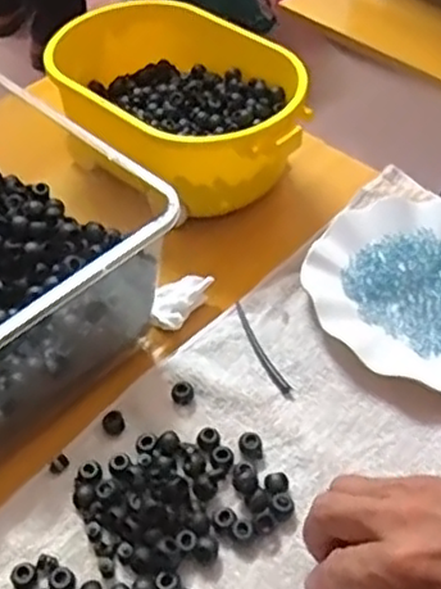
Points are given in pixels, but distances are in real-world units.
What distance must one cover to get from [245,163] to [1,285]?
0.21 metres

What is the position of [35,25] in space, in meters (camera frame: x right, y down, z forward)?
(-0.420, -0.610, 1.661)

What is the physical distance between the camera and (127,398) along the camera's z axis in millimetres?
538

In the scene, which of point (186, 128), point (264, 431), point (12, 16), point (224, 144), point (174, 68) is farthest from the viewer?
point (12, 16)

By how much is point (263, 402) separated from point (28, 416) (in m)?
0.17

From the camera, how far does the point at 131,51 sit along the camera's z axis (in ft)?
2.37

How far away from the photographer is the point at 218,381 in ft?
1.77

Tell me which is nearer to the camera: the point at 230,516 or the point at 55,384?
the point at 230,516

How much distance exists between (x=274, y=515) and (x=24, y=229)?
25.6 cm

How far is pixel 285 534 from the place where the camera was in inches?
18.68

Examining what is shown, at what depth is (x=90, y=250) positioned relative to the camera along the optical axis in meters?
0.53

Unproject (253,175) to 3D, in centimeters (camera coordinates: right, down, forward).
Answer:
(2.6, -9.6, 59.7)

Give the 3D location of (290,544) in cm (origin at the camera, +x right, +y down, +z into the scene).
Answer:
(4.2, 15.0, 47.1)

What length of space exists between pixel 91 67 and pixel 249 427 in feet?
1.29

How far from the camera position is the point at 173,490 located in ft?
1.56

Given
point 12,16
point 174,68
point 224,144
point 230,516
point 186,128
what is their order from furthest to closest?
point 12,16 → point 174,68 → point 186,128 → point 224,144 → point 230,516

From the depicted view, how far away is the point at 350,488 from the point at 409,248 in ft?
0.81

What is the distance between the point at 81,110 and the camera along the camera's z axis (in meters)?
0.61

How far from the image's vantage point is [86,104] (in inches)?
23.80

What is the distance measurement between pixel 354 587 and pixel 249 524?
8.6 cm

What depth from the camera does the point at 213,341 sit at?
563 millimetres

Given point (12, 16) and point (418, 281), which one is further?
point (12, 16)

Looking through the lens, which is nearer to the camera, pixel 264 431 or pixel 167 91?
pixel 264 431
